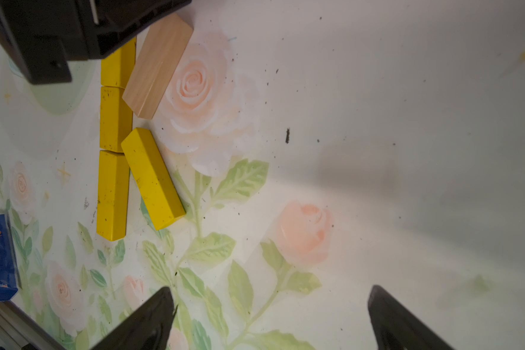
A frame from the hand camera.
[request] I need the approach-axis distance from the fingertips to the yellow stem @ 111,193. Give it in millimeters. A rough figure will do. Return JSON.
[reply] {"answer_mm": 124}
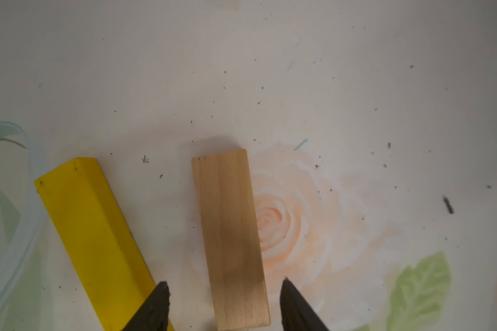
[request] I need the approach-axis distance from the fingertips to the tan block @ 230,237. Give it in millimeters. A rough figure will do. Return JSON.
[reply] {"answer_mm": 20}
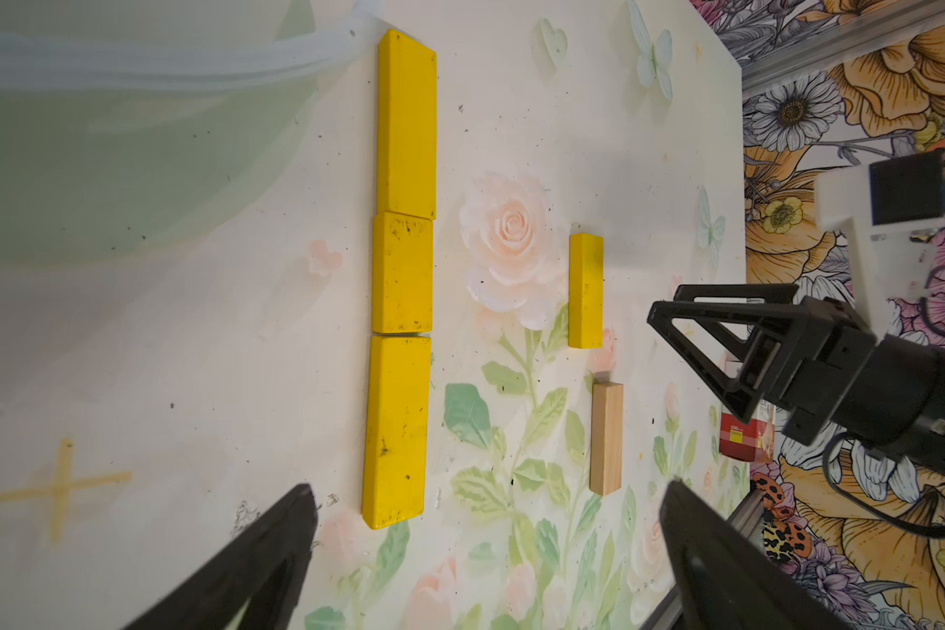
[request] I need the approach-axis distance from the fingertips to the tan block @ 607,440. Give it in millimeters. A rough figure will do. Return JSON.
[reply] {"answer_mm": 160}
